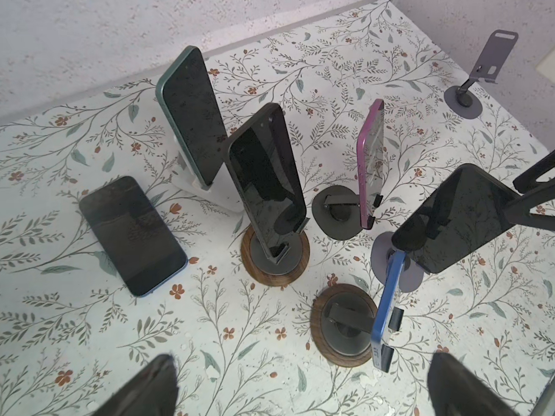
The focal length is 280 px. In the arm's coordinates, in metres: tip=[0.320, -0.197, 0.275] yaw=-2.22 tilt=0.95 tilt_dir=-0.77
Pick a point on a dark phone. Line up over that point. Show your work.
Dark phone: pixel (457, 219)
Going straight down, the gripper lands at: (267, 366)
Error right in the picture: about 0.183 m
Error up in the picture: about 0.125 m
Picture right, in the arm's axes = (cos(yaw), sin(yaw)) = (cos(-2.22), sin(-2.22)) = (-0.605, -0.797)
Picture up, in the arm's axes = (-sin(yaw), cos(yaw)) = (0.797, -0.605)
Move = error right * picture right + error up * picture up = 0.183 * (-0.605, -0.797) + 0.125 * (0.797, -0.605) = (-0.011, -0.221) m
Goal = tip + move = (0.320, -0.197) + (-0.011, -0.221) = (0.309, -0.418) m
Length of the move = sqrt((-0.011)^2 + (-0.221)^2) = 0.221 m
Lined up before moving (within 0.02 m)? 0.221 >= 0.02, so no
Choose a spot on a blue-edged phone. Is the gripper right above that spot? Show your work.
Blue-edged phone: pixel (380, 332)
Going straight down, the gripper lands at: (267, 366)
Error right in the picture: about 0.070 m
Error up in the picture: about 0.020 m
Picture right, in the arm's axes = (cos(yaw), sin(yaw)) = (cos(-2.22), sin(-2.22)) = (-0.605, -0.797)
Picture up, in the arm's axes = (-sin(yaw), cos(yaw)) = (0.797, -0.605)
Move = error right * picture right + error up * picture up = 0.070 * (-0.605, -0.797) + 0.020 * (0.797, -0.605) = (-0.026, -0.068) m
Goal = tip + move = (0.320, -0.197) + (-0.026, -0.068) = (0.294, -0.265) m
Length of the move = sqrt((-0.026)^2 + (-0.068)^2) = 0.073 m
Lined up (within 0.02 m)? 0.073 >= 0.02, so no
